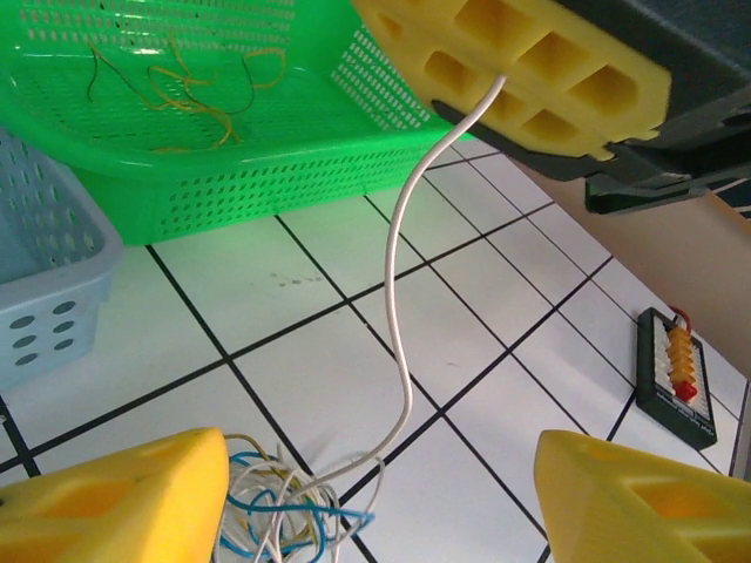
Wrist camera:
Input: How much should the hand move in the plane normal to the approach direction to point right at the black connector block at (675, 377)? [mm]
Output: 274 mm right / 192 mm down
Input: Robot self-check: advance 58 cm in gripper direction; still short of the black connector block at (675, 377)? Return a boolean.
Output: false
